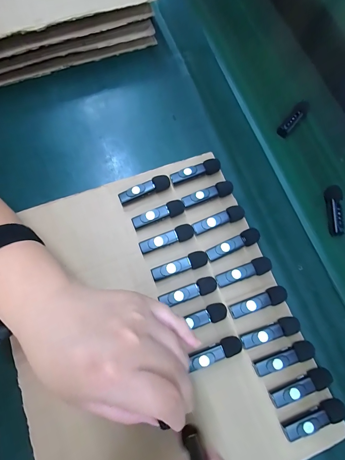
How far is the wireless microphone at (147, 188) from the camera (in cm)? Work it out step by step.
Edge pixels: (119, 198), (169, 180)
Actual size across the line of sight ≈ 6.7 cm
Size in pixels = √((169 − 119)² + (198 − 180)²) = 53 px
Focal length ≈ 260 px
Distance from the camera = focal length × actual size / size in pixels = 260 × 6.7 / 53 = 32.9 cm
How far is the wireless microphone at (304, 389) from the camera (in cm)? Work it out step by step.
Edge pixels: (271, 399), (330, 373)
Actual size across the line of sight ≈ 6.6 cm
Size in pixels = √((330 − 271)² + (399 − 373)²) = 64 px
Distance from the camera = focal length × actual size / size in pixels = 260 × 6.6 / 64 = 26.8 cm
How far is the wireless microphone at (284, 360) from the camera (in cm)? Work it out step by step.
Edge pixels: (255, 369), (313, 346)
Actual size across the line of sight ≈ 6.6 cm
Size in pixels = √((313 − 255)² + (369 − 346)²) = 62 px
Distance from the camera = focal length × actual size / size in pixels = 260 × 6.6 / 62 = 27.7 cm
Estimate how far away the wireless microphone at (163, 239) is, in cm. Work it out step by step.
Edge pixels: (139, 247), (193, 229)
Actual size across the line of sight ≈ 6.7 cm
Size in pixels = √((193 − 139)² + (247 − 229)²) = 57 px
Distance from the camera = focal length × actual size / size in pixels = 260 × 6.7 / 57 = 30.6 cm
